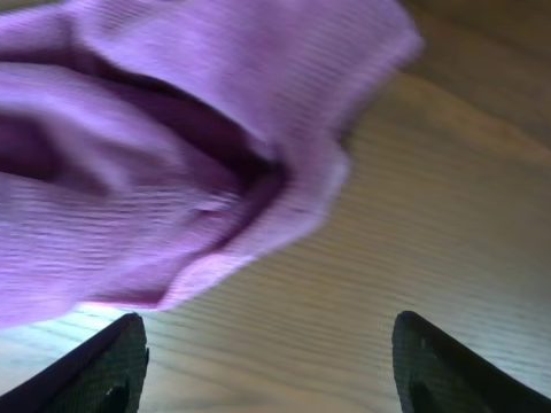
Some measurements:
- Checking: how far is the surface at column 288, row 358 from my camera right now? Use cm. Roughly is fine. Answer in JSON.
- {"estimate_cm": 22}
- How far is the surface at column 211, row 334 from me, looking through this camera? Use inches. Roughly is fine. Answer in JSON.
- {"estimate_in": 8}
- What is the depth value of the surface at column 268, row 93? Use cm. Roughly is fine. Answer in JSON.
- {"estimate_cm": 16}
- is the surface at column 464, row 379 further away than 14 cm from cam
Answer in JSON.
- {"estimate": false}
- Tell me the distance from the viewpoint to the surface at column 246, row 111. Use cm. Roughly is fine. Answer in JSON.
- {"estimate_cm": 16}
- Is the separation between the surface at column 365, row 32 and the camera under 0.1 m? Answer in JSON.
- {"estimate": false}
